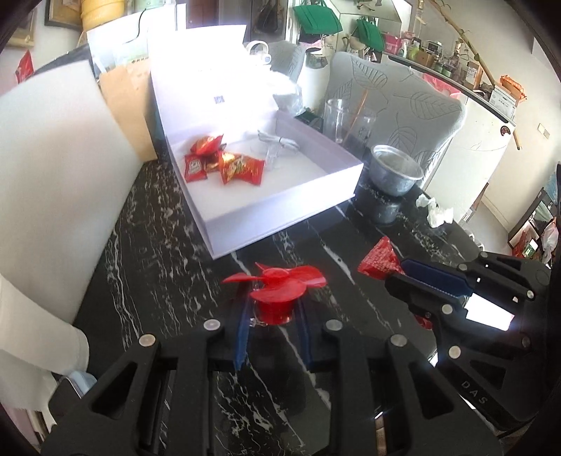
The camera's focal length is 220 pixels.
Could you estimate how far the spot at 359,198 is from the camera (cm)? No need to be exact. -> 31 cm
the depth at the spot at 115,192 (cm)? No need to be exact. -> 26 cm
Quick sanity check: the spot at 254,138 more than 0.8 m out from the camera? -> No
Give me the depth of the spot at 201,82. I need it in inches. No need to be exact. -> 13 in
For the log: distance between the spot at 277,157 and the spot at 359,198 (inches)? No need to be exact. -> 6 in
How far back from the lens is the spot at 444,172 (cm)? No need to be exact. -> 124 cm
